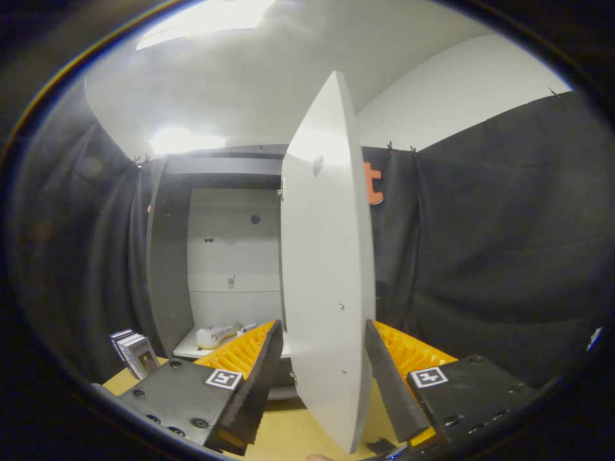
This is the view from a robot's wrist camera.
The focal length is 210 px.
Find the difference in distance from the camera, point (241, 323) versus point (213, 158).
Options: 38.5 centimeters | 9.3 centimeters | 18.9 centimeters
18.9 centimeters

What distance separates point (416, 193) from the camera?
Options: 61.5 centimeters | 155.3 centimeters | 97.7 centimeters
97.7 centimeters

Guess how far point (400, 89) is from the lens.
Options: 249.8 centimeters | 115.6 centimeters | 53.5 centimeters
115.6 centimeters

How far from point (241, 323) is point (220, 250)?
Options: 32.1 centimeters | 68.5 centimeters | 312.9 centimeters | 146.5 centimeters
32.1 centimeters

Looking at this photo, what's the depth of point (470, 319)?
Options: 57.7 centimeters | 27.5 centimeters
57.7 centimeters

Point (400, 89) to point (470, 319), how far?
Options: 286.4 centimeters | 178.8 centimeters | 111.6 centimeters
178.8 centimeters

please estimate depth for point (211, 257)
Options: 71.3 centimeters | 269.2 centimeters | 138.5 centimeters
71.3 centimeters

